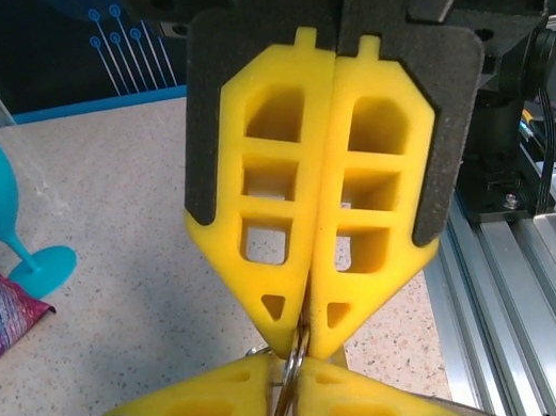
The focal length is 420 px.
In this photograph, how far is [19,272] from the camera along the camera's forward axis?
1.359ft

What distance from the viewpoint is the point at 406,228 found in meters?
0.082

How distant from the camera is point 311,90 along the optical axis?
7.6 cm

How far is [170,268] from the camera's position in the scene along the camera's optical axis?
0.385 m

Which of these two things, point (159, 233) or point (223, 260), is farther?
point (159, 233)

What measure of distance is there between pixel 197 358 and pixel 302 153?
267 mm

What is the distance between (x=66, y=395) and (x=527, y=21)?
0.350m

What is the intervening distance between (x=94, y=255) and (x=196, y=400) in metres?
0.391

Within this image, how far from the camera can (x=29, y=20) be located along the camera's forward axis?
68.1 centimetres

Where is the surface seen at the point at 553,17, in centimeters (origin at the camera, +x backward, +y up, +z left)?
(-62.3, 28.2, -40.8)

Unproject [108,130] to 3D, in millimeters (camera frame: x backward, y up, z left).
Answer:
(-637, 118, 259)

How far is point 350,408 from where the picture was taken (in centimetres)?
6.9

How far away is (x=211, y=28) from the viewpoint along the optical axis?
0.074 meters

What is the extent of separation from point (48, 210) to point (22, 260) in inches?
4.58

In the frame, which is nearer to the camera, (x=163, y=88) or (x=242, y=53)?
(x=242, y=53)

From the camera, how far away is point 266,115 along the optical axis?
3.35 inches

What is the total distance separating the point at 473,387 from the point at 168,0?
0.880 ft

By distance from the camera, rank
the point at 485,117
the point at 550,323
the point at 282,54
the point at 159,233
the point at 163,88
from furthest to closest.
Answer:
the point at 163,88, the point at 159,233, the point at 485,117, the point at 550,323, the point at 282,54

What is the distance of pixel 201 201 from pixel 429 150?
0.045 m

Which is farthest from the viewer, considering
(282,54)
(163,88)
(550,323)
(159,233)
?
(163,88)

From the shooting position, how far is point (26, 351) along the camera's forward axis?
342mm

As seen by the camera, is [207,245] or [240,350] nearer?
[207,245]

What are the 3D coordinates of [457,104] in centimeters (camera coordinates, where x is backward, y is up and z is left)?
(-7.7, 1.9, -3.3)
